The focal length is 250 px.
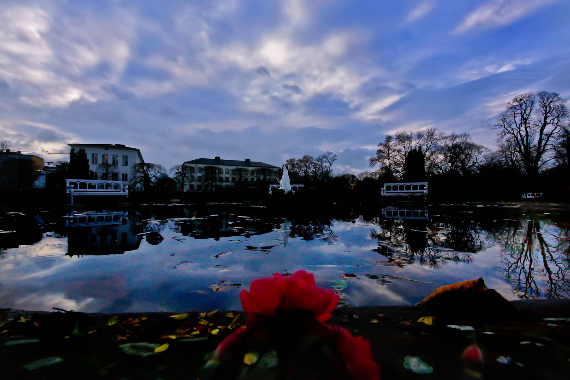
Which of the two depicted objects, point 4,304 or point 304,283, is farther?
point 4,304

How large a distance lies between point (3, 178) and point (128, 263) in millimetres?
46499

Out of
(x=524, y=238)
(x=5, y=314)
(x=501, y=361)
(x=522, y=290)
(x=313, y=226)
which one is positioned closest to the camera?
(x=501, y=361)

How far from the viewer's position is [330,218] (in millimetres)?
8945

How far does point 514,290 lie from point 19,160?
52204 millimetres

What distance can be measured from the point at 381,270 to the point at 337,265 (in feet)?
1.72

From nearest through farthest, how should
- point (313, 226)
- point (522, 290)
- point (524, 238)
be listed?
point (522, 290) → point (524, 238) → point (313, 226)

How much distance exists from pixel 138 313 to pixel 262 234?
148 inches

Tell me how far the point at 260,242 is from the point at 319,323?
4203mm

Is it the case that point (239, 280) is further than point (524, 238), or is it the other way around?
point (524, 238)

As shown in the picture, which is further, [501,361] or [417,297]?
[417,297]

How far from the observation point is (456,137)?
38.6m

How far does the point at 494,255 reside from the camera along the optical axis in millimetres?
3572

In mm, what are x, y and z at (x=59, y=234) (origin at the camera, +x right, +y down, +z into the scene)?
(-4922, 971, 5465)

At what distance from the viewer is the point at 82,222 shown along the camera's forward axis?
743cm

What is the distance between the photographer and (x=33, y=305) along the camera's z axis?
2.08 metres

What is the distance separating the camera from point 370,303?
6.85 feet

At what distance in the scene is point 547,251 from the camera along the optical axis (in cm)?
373

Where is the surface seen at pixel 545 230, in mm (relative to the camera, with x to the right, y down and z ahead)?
(5882, 925, 5648)

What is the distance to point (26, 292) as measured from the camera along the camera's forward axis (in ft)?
7.73

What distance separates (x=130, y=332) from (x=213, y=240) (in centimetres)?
322

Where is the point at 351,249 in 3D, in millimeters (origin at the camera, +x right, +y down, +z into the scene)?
(1088, 970, 4098)

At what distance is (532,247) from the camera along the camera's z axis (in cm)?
405
